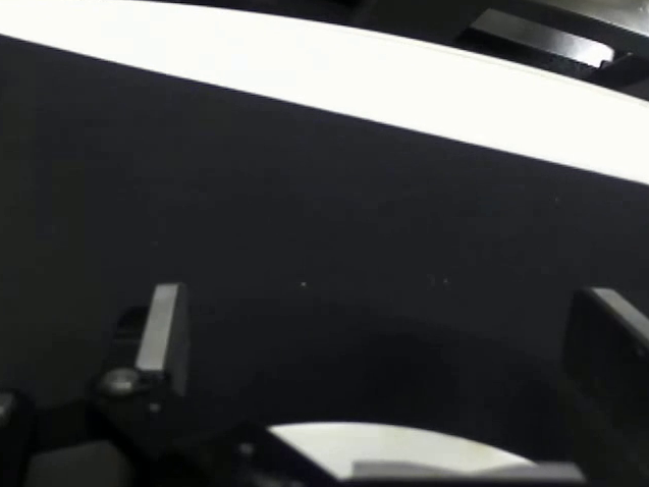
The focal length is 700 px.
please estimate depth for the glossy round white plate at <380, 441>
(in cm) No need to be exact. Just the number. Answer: 18
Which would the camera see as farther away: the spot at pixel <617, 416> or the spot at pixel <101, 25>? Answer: spot at pixel <101, 25>
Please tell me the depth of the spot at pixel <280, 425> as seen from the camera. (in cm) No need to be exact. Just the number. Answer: 19
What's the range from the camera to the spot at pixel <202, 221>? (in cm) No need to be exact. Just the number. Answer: 18
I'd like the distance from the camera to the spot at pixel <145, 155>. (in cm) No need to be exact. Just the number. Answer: 18
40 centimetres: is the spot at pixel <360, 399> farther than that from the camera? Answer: no
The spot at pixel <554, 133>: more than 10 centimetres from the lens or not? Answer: yes
